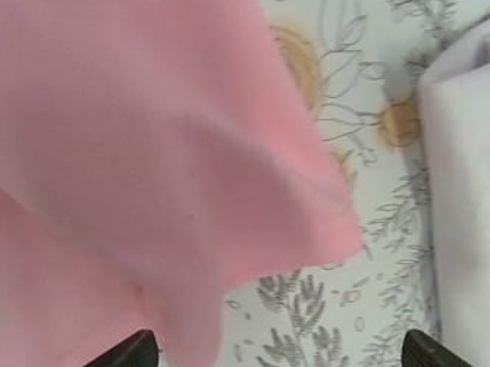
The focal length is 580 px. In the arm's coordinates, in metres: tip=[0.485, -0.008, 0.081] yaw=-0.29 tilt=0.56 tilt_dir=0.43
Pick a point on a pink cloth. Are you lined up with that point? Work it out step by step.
Pink cloth: at (69, 147)
Spot straight below the gripper: (206, 246)
Gap right in the image ≈ -0.037 m
Gap up in the image ≈ 0.038 m
Image right, in the arm's axes = (cos(yaw), sin(yaw)) = (cos(-0.29), sin(-0.29)) = (0.958, -0.286)
Image up, in the arm's axes = (-sin(yaw), cos(yaw)) = (0.286, 0.958)
Move = gap right * image right + gap up * image up = -0.037 * (0.958, -0.286) + 0.038 * (0.286, 0.958) = (-0.025, 0.047) m
Target = tip + move = (0.485, -0.008) + (-0.025, 0.047) = (0.460, 0.039) m
Distance to move = sqrt((-0.025)^2 + 0.047^2) = 0.053 m
Lined up (within 0.02 m)? 0.053 >= 0.02, so no
